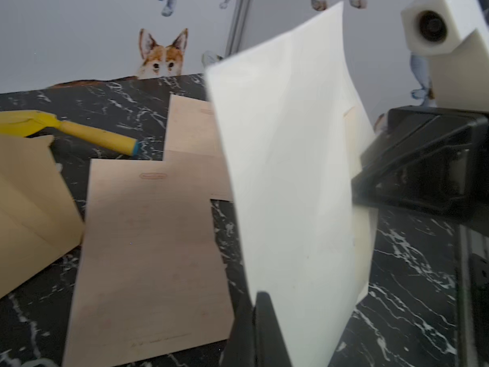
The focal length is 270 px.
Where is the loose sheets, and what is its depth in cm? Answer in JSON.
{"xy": [150, 245], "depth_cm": 29.8}
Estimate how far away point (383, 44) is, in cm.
64.1
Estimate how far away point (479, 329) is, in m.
0.336
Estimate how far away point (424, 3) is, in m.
0.156
